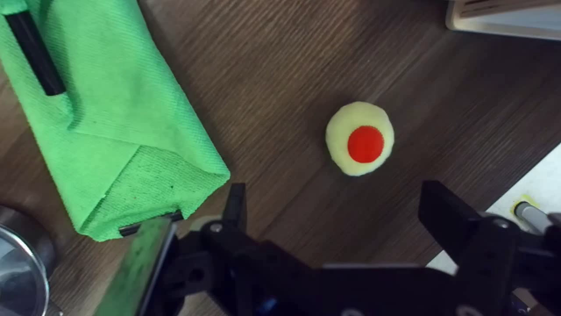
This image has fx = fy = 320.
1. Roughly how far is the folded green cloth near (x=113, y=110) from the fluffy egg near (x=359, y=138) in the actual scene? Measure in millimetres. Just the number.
172
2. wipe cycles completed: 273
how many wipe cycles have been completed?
273 wipe cycles
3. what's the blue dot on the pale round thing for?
The dot is red, not blue; purpose isn't clear.
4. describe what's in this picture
A gripper's black jaws are over a dark wood-grain surface with a pale fuzzy round object with a red dot, a folded green cloth on the left, and a shiny metal or clear round item at the lower left.
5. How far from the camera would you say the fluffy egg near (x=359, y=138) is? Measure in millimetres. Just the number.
236
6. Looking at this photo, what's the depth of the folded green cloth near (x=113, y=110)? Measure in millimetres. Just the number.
217
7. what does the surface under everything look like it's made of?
Dark wood or wood-look laminate.
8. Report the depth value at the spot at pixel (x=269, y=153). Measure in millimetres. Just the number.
260
